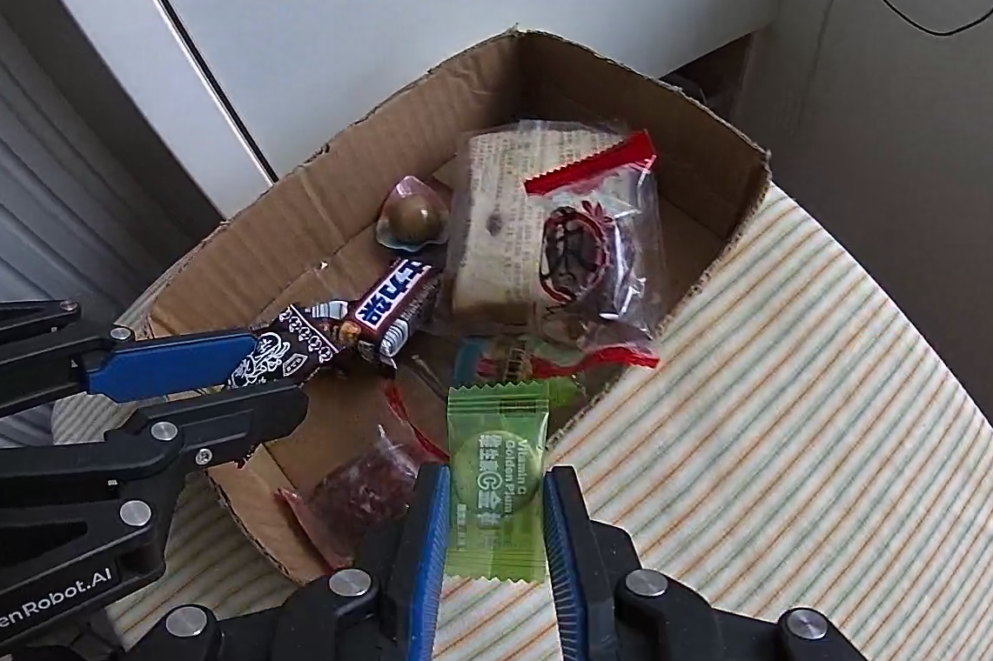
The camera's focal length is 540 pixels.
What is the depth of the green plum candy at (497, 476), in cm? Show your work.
True size ≈ 4.7 cm
Opposite edges: (493, 579), (501, 384)
Size in pixels = √((501 − 493)² + (579 − 384)²) = 195 px
Depth = focal length × true size ÷ size in pixels = 540 × 4.7 ÷ 195 = 13.0 cm
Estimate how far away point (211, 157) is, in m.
0.269
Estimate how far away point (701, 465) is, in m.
0.217
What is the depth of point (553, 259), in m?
0.188
